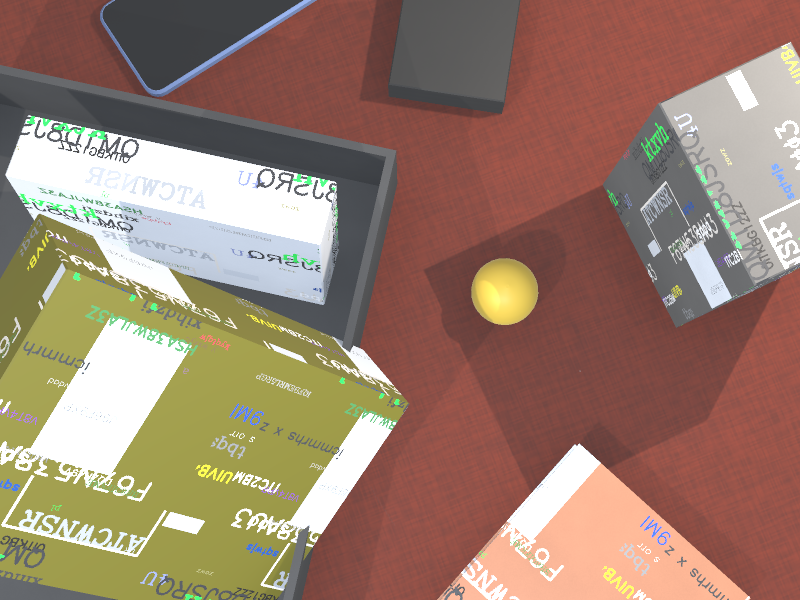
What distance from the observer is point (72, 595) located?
682mm

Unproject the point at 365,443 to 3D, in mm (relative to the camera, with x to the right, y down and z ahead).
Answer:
(-18, 75, 607)

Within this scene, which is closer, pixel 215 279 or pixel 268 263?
pixel 268 263

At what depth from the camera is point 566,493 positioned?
67.3 centimetres

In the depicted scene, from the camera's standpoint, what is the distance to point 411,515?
0.690 metres

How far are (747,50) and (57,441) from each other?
48.4 centimetres

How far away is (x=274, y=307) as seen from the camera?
0.706 m

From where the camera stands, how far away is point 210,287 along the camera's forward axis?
0.583 metres

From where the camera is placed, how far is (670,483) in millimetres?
692

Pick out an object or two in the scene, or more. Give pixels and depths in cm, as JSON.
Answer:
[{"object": "ball", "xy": [504, 291], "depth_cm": 67.0}]

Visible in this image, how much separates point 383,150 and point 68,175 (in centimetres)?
17.1

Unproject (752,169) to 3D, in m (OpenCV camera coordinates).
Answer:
(0.169, -0.063, 0.554)

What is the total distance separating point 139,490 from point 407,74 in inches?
11.95

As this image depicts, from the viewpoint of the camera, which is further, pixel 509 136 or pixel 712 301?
pixel 509 136

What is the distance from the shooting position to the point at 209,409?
0.550 metres

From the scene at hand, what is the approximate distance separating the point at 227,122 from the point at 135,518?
0.226 metres

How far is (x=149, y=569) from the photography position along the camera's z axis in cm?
58.0
